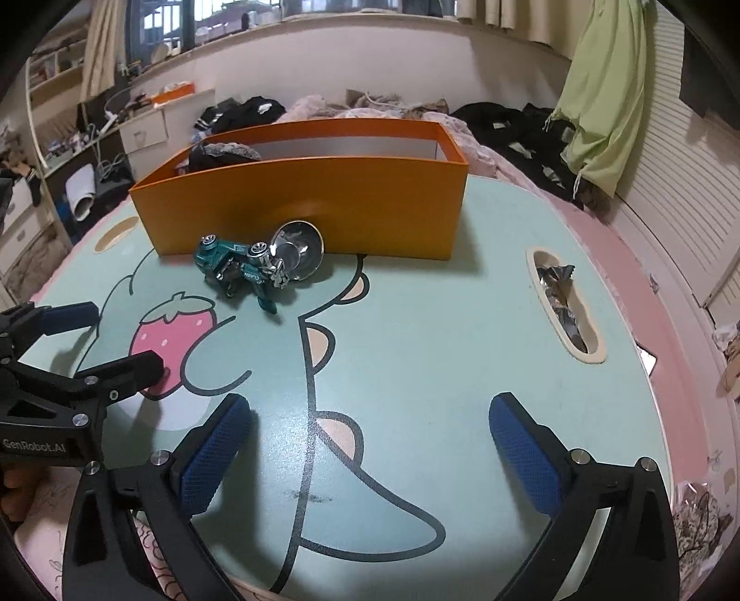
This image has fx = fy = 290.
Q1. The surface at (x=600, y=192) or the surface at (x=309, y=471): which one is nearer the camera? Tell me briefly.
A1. Pretty sure it's the surface at (x=309, y=471).

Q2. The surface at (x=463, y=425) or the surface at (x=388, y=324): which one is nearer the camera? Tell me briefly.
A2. Pretty sure it's the surface at (x=463, y=425).

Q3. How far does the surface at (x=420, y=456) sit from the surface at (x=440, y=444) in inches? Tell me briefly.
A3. Estimated: 0.4 inches.

